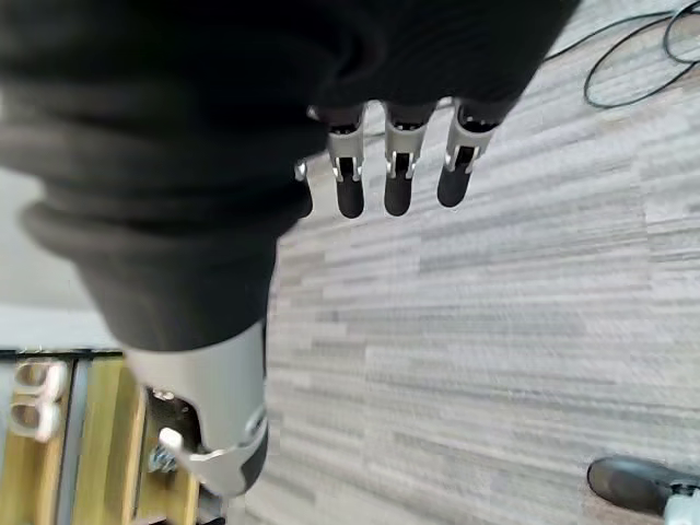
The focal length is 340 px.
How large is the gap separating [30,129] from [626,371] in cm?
66.4

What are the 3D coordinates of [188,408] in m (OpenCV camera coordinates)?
(-0.031, 0.028, 0.073)

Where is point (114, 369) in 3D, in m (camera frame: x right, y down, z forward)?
(-0.625, 0.256, 0.983)

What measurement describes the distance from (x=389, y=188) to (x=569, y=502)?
60.9 centimetres

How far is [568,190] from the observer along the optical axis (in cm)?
57.7

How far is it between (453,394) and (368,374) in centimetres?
20.0

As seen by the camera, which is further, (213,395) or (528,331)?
(528,331)

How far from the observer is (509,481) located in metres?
0.577

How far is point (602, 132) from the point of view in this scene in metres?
0.557

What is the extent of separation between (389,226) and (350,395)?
0.409m

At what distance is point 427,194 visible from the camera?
29.66 inches

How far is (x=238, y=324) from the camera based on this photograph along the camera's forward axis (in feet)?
0.211

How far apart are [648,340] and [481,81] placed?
602 mm

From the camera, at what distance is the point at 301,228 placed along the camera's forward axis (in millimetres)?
1026

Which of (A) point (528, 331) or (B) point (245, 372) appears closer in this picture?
(B) point (245, 372)

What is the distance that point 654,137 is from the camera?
511 mm

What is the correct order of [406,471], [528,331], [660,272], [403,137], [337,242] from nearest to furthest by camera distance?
[403,137] < [660,272] < [528,331] < [406,471] < [337,242]

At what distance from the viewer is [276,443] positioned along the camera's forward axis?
38.15 inches

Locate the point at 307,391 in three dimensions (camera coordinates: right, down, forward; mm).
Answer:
(-70, 297, 914)

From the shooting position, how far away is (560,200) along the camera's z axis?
58.3 centimetres

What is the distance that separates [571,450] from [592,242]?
323 mm

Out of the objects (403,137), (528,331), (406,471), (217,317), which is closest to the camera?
(217,317)

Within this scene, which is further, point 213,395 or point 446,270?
point 446,270
